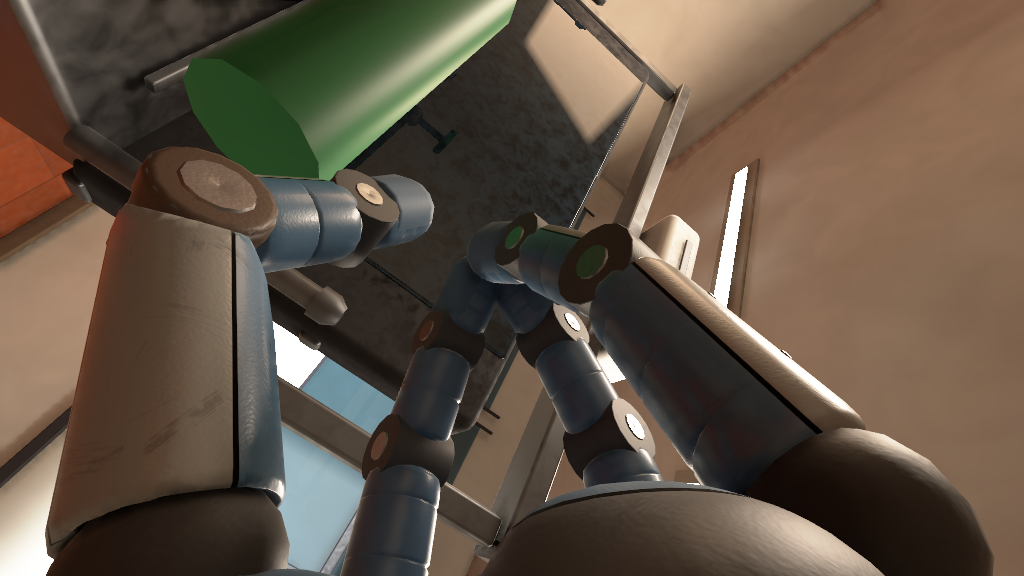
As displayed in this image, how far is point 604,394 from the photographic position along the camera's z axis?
14.1 cm

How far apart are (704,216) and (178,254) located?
351.1 centimetres

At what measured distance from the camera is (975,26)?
212.8cm

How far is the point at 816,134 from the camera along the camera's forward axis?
267.6 centimetres

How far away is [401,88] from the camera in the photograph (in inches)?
7.28

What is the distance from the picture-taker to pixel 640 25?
3.832 m

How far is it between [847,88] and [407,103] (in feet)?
11.512

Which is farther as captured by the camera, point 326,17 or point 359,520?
point 326,17

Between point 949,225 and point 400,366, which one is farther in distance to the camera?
point 949,225

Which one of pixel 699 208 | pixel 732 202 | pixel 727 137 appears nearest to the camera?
pixel 732 202

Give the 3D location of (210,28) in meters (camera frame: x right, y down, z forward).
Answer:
(-0.518, -0.446, 0.745)

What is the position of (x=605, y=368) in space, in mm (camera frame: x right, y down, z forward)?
(259, 223, 1202)

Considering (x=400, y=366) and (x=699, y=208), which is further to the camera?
(x=699, y=208)

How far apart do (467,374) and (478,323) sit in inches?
0.74

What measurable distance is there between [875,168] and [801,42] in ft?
6.699

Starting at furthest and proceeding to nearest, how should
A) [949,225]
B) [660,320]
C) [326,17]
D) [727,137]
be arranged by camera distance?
[727,137] > [949,225] > [326,17] > [660,320]

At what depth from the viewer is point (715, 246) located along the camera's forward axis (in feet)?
9.250

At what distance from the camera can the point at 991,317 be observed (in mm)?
1294

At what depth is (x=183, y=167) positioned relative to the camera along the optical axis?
0.076 m

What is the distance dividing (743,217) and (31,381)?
3.988 m

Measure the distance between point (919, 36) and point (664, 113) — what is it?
1.828 meters

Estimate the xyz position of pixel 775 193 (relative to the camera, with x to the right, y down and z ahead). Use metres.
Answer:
(1.601, -0.574, 2.638)

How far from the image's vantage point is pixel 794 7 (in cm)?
332.8
